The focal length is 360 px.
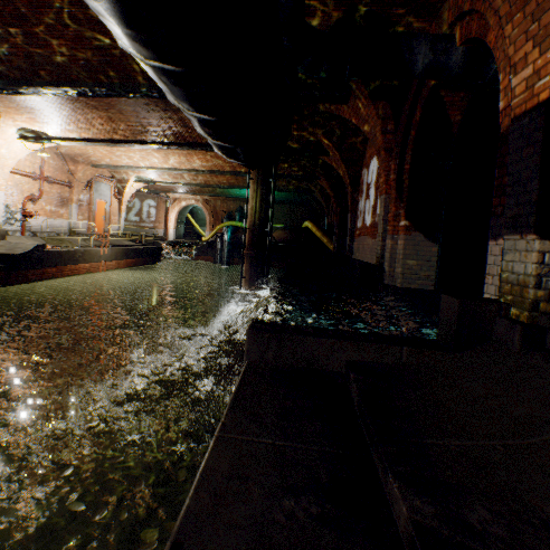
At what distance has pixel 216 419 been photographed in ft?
40.2

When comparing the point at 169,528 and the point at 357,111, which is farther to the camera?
the point at 357,111

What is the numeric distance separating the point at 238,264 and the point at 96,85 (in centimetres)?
2332

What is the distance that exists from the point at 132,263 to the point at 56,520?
15.7 metres

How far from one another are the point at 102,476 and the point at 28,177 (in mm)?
13225

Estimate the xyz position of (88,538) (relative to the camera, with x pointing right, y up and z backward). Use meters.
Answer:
(-3.90, -5.44, -7.52)

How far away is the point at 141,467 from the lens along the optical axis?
387 inches

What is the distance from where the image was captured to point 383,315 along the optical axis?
21.4ft

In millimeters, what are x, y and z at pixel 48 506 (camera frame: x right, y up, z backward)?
(-5175, -5239, -8116)

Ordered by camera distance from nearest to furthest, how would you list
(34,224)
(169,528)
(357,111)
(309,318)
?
(169,528) → (309,318) → (357,111) → (34,224)

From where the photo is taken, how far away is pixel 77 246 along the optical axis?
17119mm

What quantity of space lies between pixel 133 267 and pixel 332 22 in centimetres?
1880

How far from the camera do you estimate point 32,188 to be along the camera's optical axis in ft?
51.2

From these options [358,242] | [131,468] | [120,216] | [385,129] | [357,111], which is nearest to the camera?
[385,129]

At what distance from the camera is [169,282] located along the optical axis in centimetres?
3153

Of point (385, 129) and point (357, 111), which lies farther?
point (357, 111)

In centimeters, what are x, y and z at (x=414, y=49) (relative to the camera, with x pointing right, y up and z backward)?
(196, 322, -505)

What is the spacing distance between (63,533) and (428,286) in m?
9.06

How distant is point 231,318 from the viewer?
2830cm

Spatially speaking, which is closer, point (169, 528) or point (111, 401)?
point (169, 528)

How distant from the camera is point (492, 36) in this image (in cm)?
402

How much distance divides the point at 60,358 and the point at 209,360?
22.2ft

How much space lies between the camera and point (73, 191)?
18.2 metres
